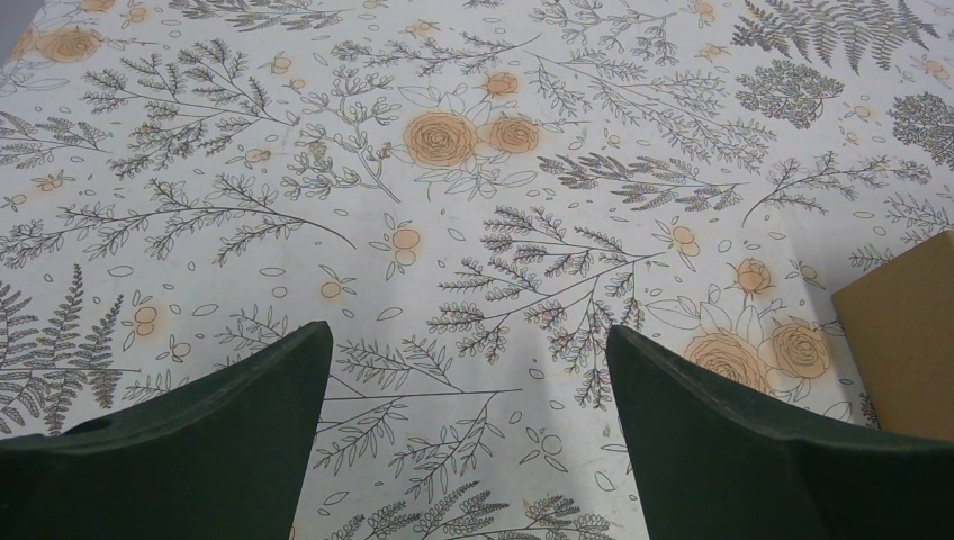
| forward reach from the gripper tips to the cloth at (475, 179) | 11.8 centimeters |
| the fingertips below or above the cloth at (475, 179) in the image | below |
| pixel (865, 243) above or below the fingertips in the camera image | above |
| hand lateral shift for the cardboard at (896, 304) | 17.6 centimeters right |
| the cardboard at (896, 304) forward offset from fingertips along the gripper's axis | 3.7 centimeters |
